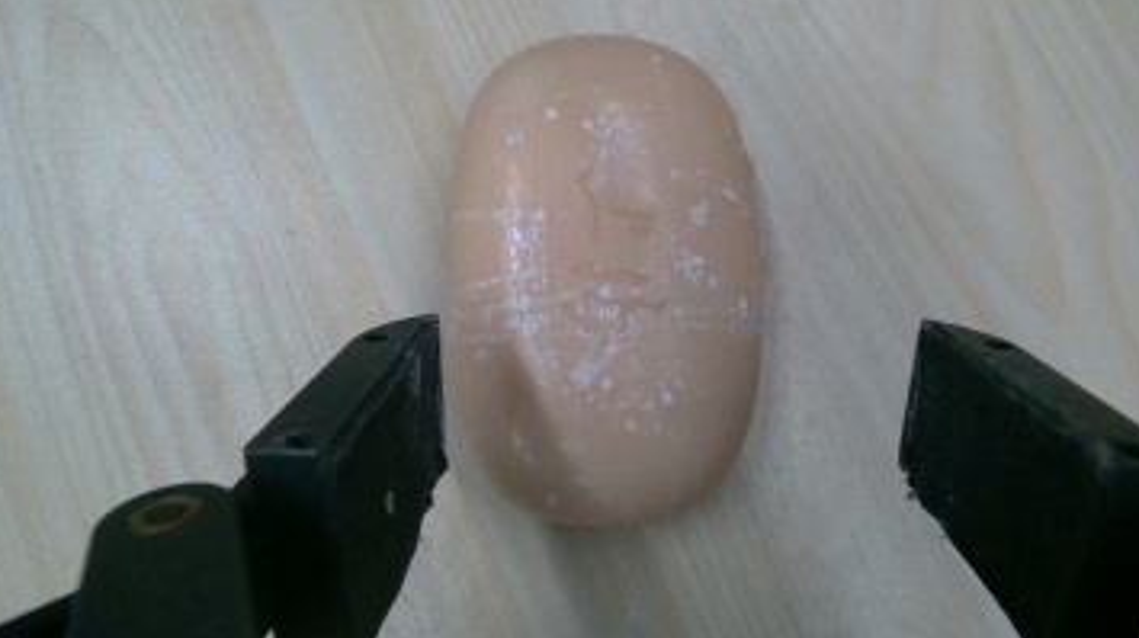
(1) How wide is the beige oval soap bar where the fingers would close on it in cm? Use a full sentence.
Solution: The real-world width of the beige oval soap bar is close to 5.5 centimeters.
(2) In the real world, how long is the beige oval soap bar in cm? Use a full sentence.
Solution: The longest side of the beige oval soap bar is approximately 8.9 centimeters.
